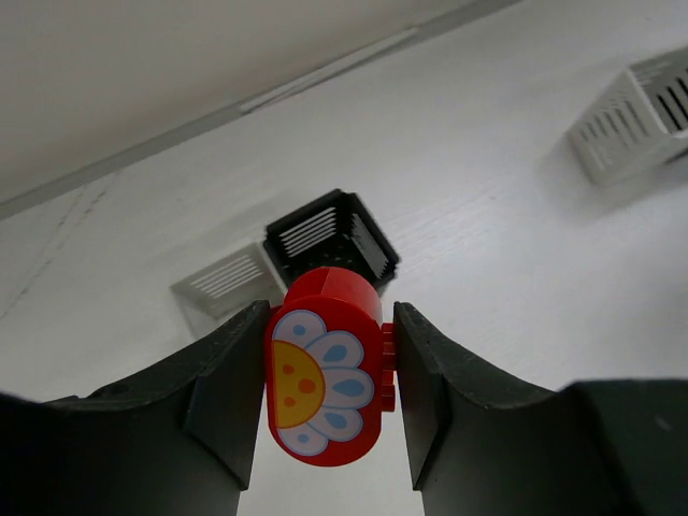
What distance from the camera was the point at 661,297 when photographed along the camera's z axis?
1.396 ft

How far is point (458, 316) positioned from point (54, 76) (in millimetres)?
427

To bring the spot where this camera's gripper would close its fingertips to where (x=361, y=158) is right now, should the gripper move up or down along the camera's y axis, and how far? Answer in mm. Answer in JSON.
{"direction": "up", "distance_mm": 132}

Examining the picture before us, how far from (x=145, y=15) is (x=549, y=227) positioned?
0.430m

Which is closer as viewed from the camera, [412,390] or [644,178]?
[412,390]

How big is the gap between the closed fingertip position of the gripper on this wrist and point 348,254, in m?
0.283

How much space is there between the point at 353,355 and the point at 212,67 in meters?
0.405

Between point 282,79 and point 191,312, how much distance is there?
302 millimetres

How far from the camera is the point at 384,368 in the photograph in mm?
135

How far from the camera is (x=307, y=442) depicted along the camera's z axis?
5.53 inches

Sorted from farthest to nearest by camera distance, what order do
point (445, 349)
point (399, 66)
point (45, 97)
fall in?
1. point (399, 66)
2. point (45, 97)
3. point (445, 349)

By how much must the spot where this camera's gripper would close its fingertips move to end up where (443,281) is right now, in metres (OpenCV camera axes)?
(0.104, 0.001, 0.278)

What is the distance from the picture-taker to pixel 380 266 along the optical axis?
1.181 feet

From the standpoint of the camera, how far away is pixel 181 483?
70 mm

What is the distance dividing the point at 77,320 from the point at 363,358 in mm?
393

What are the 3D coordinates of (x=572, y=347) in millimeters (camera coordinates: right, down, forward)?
(222, 83, 411)

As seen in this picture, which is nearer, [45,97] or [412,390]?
[412,390]

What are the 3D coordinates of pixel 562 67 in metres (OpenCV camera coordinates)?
(0.257, -0.234, 0.496)

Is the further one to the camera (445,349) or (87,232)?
(87,232)

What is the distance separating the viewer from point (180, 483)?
0.229 feet

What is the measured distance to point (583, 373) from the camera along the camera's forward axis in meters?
0.405

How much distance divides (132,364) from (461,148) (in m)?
0.408

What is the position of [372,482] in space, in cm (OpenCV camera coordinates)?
(2.3, 19.8, 37.9)

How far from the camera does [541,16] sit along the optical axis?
0.515m

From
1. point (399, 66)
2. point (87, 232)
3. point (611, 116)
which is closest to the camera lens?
point (611, 116)

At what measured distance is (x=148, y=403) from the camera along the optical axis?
0.200 feet

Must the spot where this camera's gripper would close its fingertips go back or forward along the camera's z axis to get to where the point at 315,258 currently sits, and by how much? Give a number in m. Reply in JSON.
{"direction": "forward", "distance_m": 0.279}
